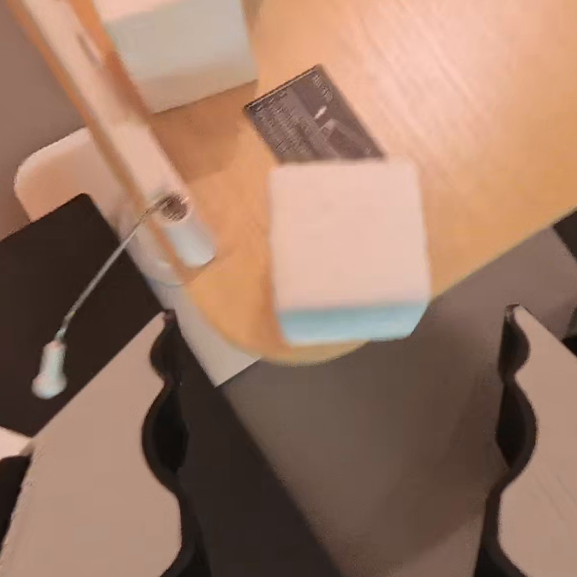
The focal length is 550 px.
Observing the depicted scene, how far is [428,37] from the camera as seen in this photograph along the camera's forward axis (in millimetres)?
254

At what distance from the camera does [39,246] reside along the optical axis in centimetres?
40.8

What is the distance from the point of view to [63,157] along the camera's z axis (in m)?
0.452

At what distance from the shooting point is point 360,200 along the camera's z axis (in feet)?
0.634

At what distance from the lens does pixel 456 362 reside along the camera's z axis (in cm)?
38.5
